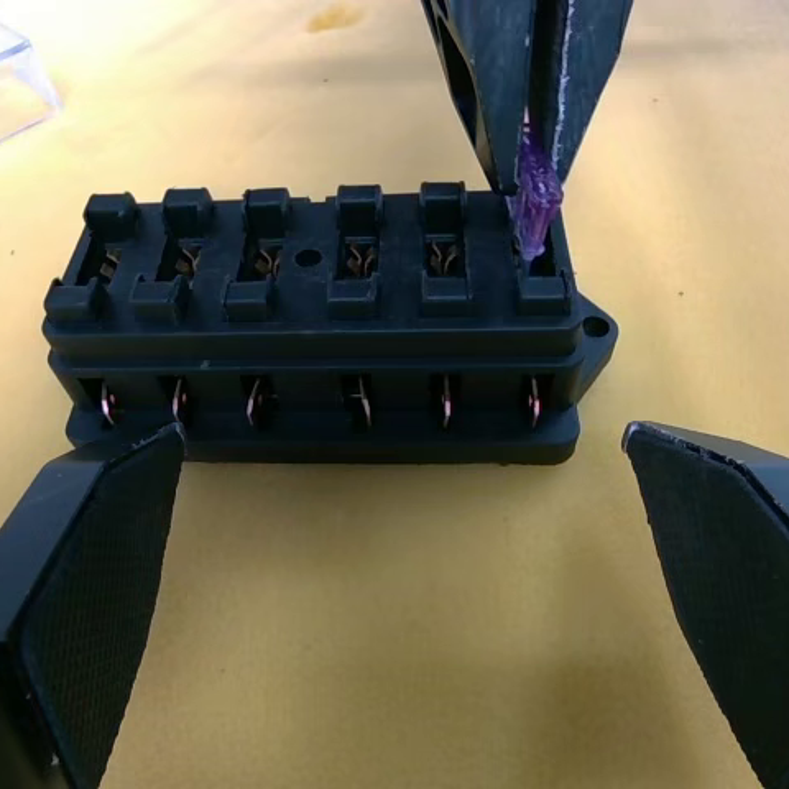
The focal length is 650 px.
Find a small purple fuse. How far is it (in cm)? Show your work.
Pixel: (536, 201)
Edge pixels: (522, 258), (545, 153)
Size in the image = sqrt((545 - 522)^2 + (258 - 153)^2) = 107 px
True size: about 1.7 cm
Depth = focal length * true size / size in the image = 650 * 1.7 / 107 = 10.3 cm
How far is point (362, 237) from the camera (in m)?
0.12
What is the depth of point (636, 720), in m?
0.09
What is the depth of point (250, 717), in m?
0.10
